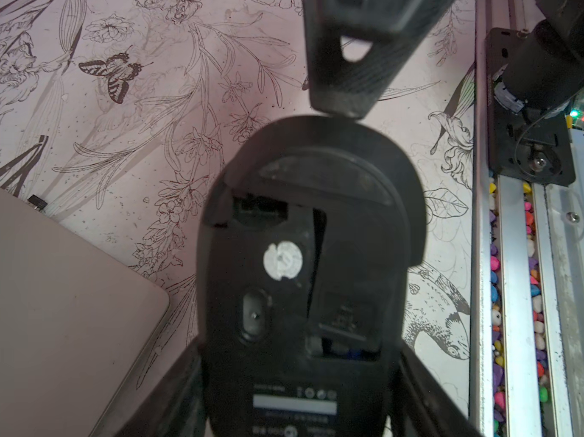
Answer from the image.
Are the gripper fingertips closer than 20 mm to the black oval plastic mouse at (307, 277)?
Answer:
no
